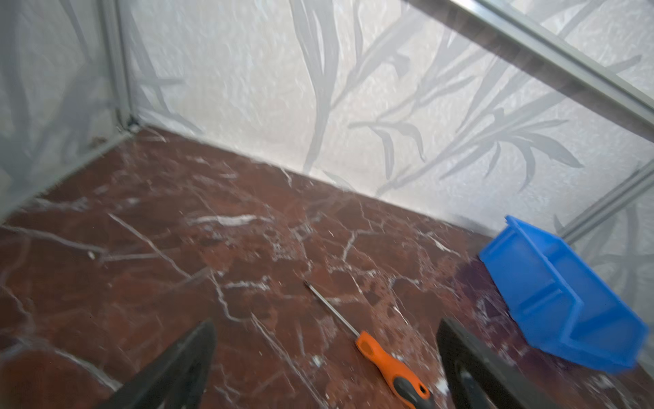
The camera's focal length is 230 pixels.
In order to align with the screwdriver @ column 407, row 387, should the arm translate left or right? Right, judging by the image.
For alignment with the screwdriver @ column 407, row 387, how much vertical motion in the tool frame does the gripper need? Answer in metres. Approximately 0.200 m down.
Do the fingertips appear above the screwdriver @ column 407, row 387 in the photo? Yes.
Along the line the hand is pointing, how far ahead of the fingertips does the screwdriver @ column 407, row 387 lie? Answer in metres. Approximately 0.081 m.
